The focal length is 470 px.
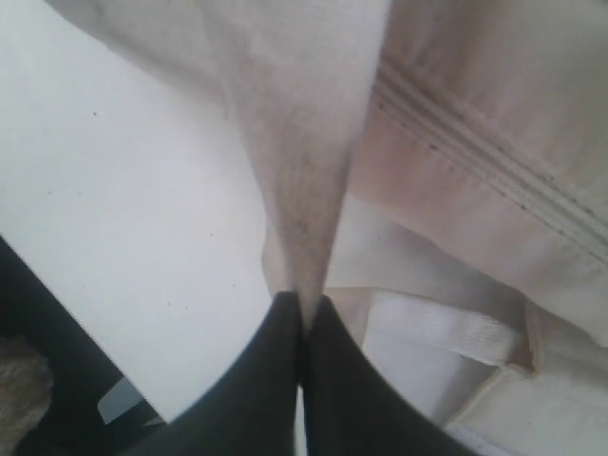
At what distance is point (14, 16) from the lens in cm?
17.1

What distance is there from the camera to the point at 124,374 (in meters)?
0.220

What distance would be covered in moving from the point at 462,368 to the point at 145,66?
17.1 cm

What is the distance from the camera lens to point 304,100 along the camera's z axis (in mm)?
149

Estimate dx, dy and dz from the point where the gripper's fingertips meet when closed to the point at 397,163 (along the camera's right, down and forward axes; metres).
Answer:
(0.033, -0.047, 0.044)

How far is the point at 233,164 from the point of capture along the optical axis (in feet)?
0.605

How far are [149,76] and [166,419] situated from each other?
0.158m

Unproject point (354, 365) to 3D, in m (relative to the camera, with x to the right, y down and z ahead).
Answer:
(0.009, 0.028, 0.085)

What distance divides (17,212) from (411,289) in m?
0.166

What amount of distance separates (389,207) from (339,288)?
0.140 ft

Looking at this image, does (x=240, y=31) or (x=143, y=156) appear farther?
(x=143, y=156)

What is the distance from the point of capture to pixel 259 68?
0.153 meters

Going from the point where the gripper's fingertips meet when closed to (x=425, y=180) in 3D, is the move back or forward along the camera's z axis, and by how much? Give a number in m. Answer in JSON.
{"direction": "forward", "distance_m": 0.042}

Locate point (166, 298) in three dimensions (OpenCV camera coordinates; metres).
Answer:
(-0.060, 0.040, 0.205)

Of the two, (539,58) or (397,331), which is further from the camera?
(397,331)

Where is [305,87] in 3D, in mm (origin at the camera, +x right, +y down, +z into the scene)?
(1, -38, 149)

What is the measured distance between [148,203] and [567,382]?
172 millimetres

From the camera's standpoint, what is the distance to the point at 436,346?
184 mm

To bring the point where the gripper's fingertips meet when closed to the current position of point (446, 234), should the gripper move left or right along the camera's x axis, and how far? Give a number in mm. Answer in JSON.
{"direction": "right", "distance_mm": 52}

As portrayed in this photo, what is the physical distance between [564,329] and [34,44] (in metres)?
0.219

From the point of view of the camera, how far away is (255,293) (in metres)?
0.201

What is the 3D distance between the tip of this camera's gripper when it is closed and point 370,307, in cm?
6.7

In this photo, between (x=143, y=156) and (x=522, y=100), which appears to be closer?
(x=522, y=100)

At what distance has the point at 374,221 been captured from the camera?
0.184 metres

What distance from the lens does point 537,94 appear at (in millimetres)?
149
